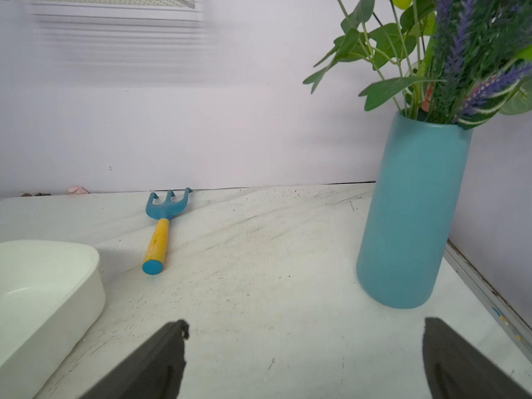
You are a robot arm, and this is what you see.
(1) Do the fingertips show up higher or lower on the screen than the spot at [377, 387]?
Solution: In the photo, the fingertips appear higher than the spot at [377, 387].
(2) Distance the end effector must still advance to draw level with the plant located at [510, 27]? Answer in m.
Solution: Around 0.129 metres to go.
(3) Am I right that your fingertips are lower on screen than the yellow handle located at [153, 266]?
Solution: Yes.
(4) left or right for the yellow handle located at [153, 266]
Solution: For the yellow handle located at [153, 266], it's left.
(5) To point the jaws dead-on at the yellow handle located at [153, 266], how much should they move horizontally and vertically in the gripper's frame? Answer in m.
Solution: The gripper should go 0.203 metres left and 0.150 metres down.
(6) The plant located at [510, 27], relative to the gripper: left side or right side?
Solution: Pretty sure it's right.
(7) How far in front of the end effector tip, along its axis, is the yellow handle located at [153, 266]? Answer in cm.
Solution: 19.7 centimetres in the pointing direction.
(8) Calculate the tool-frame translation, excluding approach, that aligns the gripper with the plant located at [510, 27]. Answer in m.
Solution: To line the gripper up with the plant located at [510, 27] in its own frame, it should move 0.137 metres right and 0.105 metres up.
